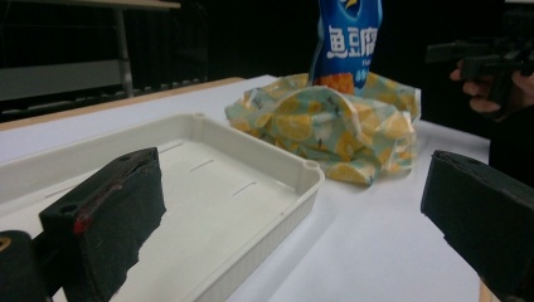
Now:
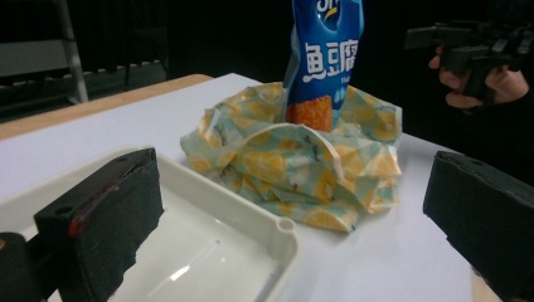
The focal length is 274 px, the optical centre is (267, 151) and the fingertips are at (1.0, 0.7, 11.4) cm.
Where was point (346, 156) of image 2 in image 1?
[363, 112]
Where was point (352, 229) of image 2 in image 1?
[370, 180]
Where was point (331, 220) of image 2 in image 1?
[352, 172]
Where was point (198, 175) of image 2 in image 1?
[239, 131]
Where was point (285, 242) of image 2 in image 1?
[310, 179]
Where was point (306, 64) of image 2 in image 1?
[329, 43]
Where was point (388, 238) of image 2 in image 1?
[405, 193]
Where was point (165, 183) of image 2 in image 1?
[211, 142]
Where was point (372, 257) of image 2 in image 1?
[388, 203]
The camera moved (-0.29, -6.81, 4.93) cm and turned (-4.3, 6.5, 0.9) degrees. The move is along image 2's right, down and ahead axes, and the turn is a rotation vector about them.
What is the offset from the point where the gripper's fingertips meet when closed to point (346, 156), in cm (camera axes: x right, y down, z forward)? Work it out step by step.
Match in image 1: (363, 112)
Lens distortion: small
With the camera's turn undone = (363, 112) rotated by (4.3, -6.5, -0.9) degrees = (330, 91)
Parallax in y = 91 − 156 = -65 px
Pixels from centre = 91 − 151 = -60 px
Depth = (focal length × move down − pixels from centre × move ahead) ÷ parallax = (274 × (-6.81) − (-60) × 4.93) ÷ (-65) = (-1865.94 − (-295.8)) ÷ (-65) = -1570.14 ÷ (-65) = 24.2 cm
Right of the camera = (x − centre x) × depth ÷ focal length = (346 − 267) × 24.2 ÷ 274 = 7.0 cm
Down from the camera = (y − centre y) × depth ÷ focal length = (156 − 151) × 24.2 ÷ 274 = 0.4 cm
From the fingertips = (right, down, depth) − fingertips = (7.0, 0.4, 24.2) − (1.0, 0.7, 11.4) = (6.0, -0.3, 12.8) cm
If I closed now, would that point be between the fingertips? no
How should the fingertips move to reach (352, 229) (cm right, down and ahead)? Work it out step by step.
Match in image 1: (370, 180)
Lens distortion: small
With the camera's turn undone = (370, 180) rotated by (4.3, -6.5, -0.9) degrees = (336, 157)
Parallax in y = 157 − 229 = -72 px
Pixels from centre = 157 − 151 = 6 px
Depth = (focal length × move down − pixels from centre × move ahead) ÷ parallax = (274 × (-6.81) − 6 × 4.93) ÷ (-72) = (-1865.94 − 29.58) ÷ (-72) = -1895.52 ÷ (-72) = 26.3 cm
Right of the camera = (x − centre x) × depth ÷ focal length = (352 − 267) × 26.3 ÷ 274 = 8.2 cm
Down from the camera = (y − centre y) × depth ÷ focal length = (229 − 151) × 26.3 ÷ 274 = 7.5 cm
From the fingertips = (right, down, depth) − fingertips = (8.2, 7.5, 26.3) − (1.0, 0.7, 11.4) = (7.2, 6.8, 14.9) cm
If I closed now, would that point be between the fingertips? no
